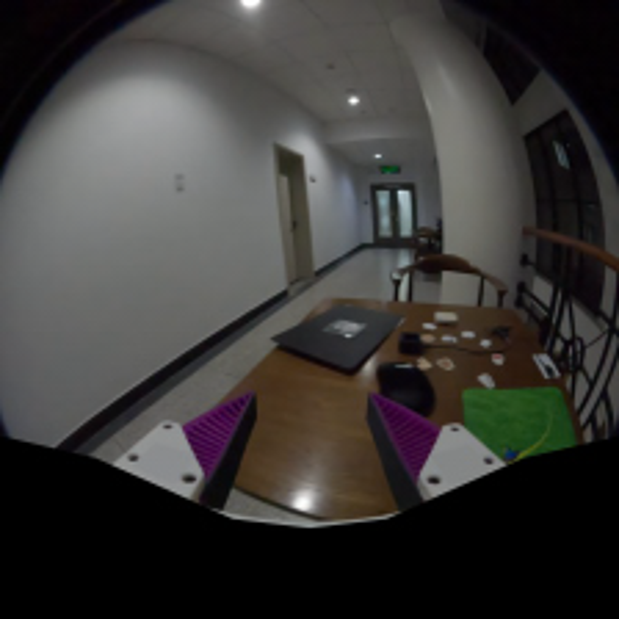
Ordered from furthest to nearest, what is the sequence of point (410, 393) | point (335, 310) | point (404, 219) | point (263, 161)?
point (404, 219), point (263, 161), point (335, 310), point (410, 393)

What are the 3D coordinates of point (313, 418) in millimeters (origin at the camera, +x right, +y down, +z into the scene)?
(6, 170, 347)

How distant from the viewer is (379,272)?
420.9 centimetres

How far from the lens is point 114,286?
114.0cm

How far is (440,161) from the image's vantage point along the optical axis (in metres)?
1.339

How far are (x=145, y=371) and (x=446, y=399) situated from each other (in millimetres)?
1787

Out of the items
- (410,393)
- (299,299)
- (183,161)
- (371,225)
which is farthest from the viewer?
(371,225)

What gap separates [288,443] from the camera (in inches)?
11.87

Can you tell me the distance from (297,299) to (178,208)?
195.7cm

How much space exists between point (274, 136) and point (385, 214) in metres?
4.661

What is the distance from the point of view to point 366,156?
4969 millimetres

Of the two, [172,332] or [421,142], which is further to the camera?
[421,142]

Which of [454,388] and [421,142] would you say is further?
[421,142]

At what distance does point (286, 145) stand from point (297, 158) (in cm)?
48.9

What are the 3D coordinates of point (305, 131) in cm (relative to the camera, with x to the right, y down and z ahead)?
(-7.5, -285.3, 311.9)

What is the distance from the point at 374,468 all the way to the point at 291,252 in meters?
3.628

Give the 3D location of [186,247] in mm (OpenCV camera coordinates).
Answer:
(-959, -476, 1665)

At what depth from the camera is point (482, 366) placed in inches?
15.59

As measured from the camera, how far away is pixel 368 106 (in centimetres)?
288.1

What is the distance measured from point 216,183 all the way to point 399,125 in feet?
11.780

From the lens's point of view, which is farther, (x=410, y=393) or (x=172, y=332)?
(x=172, y=332)

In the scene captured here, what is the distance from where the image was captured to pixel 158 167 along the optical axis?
1.247m

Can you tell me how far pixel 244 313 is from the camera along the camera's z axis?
246.1 cm
